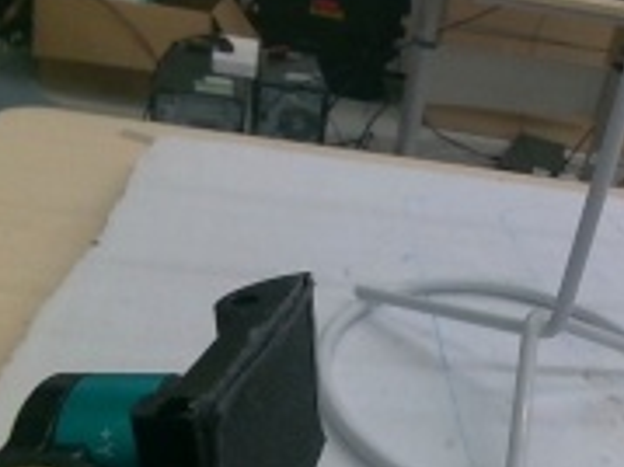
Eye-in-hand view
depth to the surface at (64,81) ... 2.58 meters
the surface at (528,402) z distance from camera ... 0.21 meters
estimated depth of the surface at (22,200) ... 0.39 meters
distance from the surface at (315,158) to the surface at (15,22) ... 2.69 meters
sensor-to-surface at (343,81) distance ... 2.93 meters
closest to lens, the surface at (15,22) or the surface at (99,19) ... The surface at (99,19)
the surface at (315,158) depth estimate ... 0.44 meters
